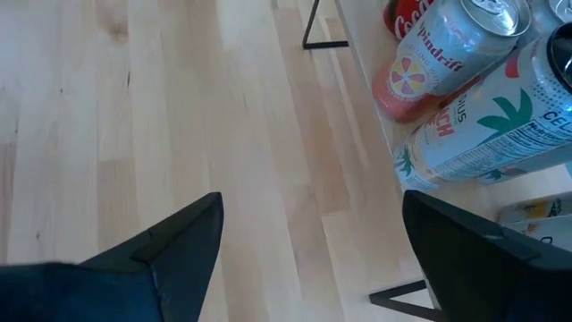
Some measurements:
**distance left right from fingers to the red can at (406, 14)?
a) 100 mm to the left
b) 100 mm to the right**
b

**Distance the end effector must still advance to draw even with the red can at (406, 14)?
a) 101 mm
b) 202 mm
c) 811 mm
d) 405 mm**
b

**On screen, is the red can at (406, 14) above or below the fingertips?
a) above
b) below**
a

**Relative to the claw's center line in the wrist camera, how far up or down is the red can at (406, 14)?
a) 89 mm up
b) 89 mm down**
a

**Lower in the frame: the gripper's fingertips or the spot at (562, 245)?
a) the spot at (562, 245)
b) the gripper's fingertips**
a

